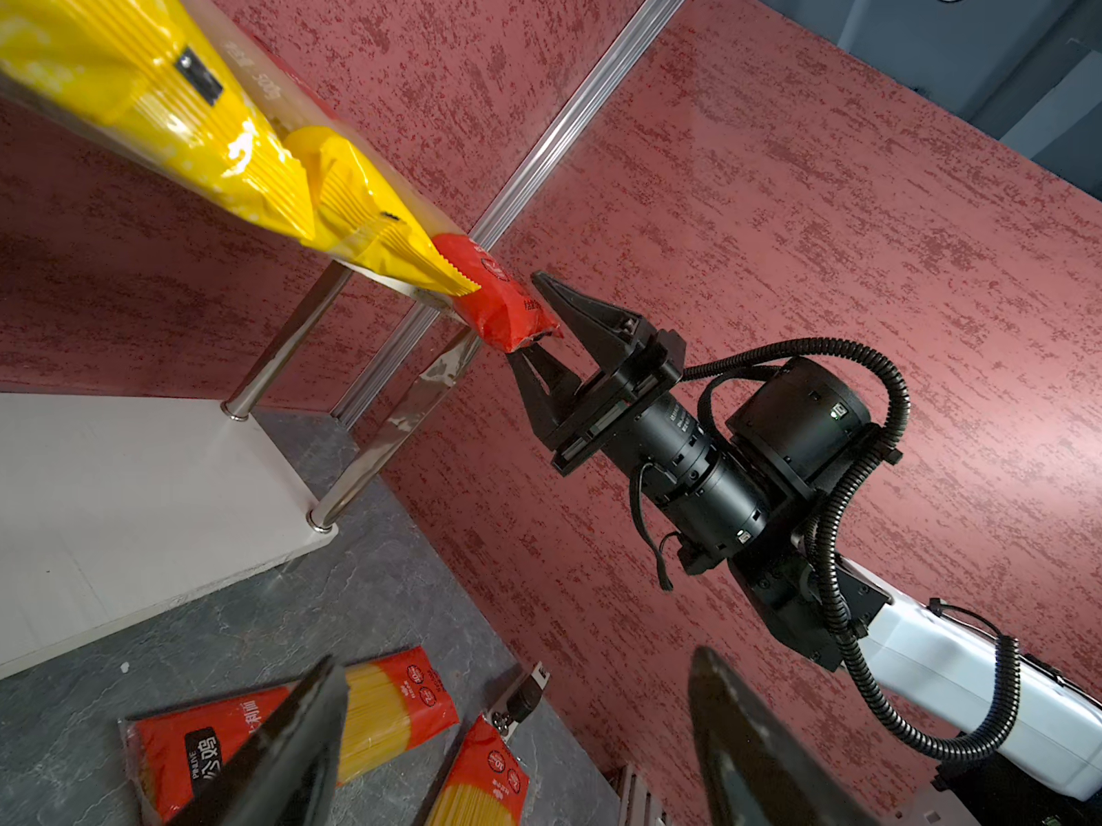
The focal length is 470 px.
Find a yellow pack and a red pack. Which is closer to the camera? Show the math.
Yellow pack: pixel (368, 230), depth ≈ 16.0 cm
Red pack: pixel (510, 319), depth ≈ 24.2 cm
Compare the depths: 16.0 < 24.2
Answer: yellow pack
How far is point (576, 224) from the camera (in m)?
0.783
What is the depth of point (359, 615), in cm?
53.9
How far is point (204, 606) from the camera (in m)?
0.416
